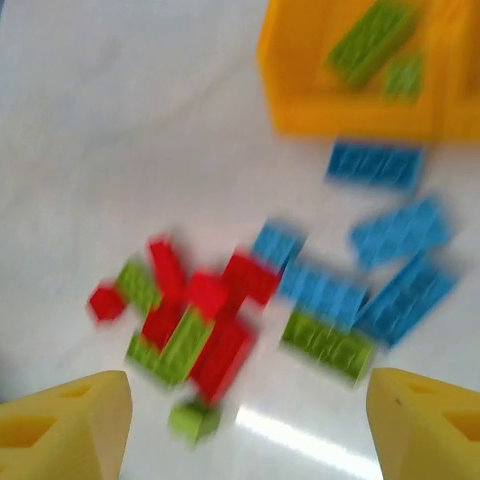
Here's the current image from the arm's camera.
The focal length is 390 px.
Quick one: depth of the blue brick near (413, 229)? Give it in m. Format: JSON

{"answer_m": 0.265}

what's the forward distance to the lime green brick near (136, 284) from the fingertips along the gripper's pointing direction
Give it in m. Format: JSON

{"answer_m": 0.271}

